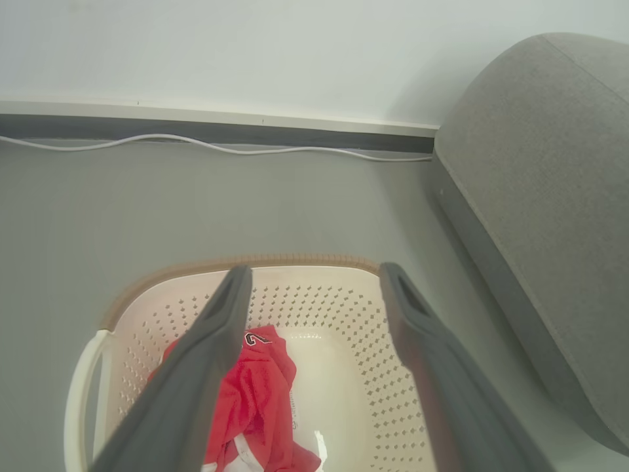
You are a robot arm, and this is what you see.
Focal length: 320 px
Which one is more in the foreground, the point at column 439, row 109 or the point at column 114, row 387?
The point at column 114, row 387
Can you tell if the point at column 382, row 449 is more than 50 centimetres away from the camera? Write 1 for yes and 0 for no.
0
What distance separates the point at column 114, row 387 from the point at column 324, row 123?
Approximately 58.5 centimetres
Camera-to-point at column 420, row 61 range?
Approximately 61.7 centimetres
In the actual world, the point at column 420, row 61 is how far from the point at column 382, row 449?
Approximately 65.1 centimetres
